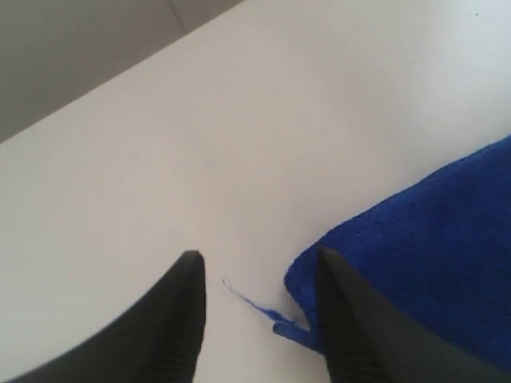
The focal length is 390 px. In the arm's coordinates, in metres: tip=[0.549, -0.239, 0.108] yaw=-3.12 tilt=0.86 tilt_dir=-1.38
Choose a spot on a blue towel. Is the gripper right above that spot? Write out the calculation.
Blue towel: at (432, 246)
Spot straight below the gripper: (292, 319)
Gap right in the image: about 0.072 m
Gap up in the image: about 0.032 m
Image right, in the arm's axes = (cos(yaw), sin(yaw)) = (cos(-3.12), sin(-3.12)) = (-1.000, -0.022)
Image up, in the arm's axes = (-sin(yaw), cos(yaw)) = (0.022, -1.000)
Move = gap right * image right + gap up * image up = 0.072 * (-1.000, -0.022) + 0.032 * (0.022, -1.000) = (-0.071, -0.034) m
New position = tip + move = (0.549, -0.239) + (-0.071, -0.034) = (0.478, -0.273) m
Length of the move = sqrt((-0.071)^2 + (-0.034)^2) = 0.079 m
Lined up (within 0.02 m)? 0.079 >= 0.02, so no
